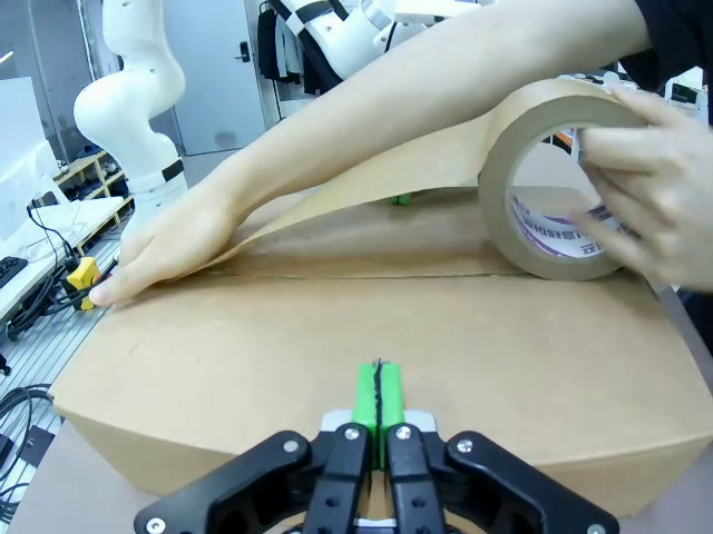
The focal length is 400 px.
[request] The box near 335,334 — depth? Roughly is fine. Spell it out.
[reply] nineteen centimetres
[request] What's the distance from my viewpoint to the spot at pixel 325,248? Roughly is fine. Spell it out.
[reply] twenty-eight centimetres
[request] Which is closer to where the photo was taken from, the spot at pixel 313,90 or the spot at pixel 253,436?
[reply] the spot at pixel 253,436
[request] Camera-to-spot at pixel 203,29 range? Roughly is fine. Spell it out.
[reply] three hundred eight centimetres
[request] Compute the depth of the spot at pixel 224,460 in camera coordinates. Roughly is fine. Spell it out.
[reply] fourteen centimetres
